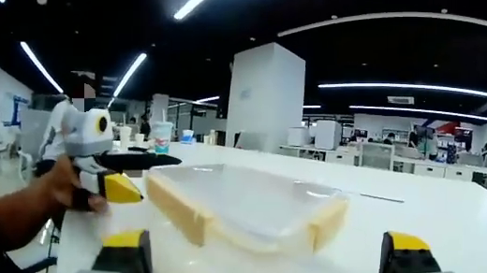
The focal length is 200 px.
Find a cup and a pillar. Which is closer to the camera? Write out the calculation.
Cup: at (160, 127), depth ~ 79.4 cm
Pillar: at (268, 73), depth ~ 316.6 cm
Depths: 79.4 < 316.6
Answer: cup
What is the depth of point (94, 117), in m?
0.190
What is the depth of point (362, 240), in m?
0.218
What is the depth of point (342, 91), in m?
5.145
